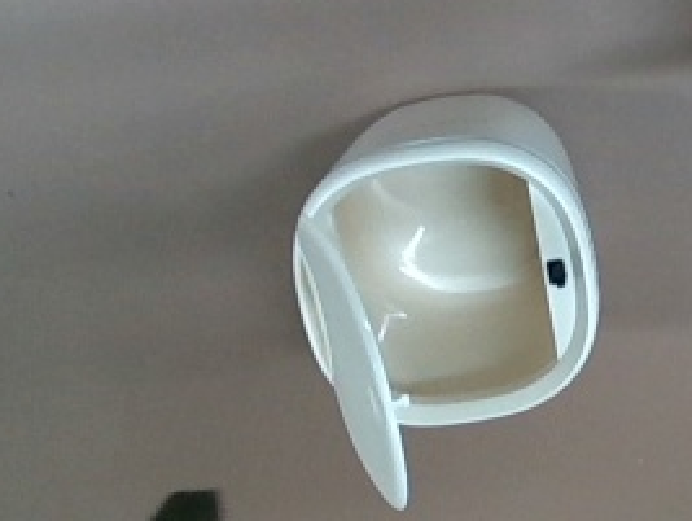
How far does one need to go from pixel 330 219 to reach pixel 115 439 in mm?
293

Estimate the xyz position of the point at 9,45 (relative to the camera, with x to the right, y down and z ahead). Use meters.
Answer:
(-0.185, -0.122, 0.590)

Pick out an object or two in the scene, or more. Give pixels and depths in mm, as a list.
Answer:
- trash can (568, 252): 441 mm
- lid (361, 408): 447 mm

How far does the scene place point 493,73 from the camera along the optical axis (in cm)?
54.6

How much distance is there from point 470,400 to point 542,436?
16.9 centimetres

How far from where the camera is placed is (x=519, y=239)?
563 millimetres

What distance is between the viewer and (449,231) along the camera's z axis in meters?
0.57

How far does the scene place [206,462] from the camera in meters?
0.67

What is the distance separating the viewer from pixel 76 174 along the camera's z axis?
61.4 centimetres

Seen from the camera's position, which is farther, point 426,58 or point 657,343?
point 657,343

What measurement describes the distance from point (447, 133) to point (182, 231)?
0.21 m

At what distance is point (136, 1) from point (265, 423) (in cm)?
26.7

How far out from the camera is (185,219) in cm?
61.2

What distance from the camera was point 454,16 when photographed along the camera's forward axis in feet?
1.76

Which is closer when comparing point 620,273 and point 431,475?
point 620,273

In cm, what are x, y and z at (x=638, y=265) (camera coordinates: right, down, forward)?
(17.2, 0.4, 57.4)

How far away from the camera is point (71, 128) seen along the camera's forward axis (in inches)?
23.73

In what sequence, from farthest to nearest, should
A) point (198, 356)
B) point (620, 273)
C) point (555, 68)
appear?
point (198, 356)
point (620, 273)
point (555, 68)
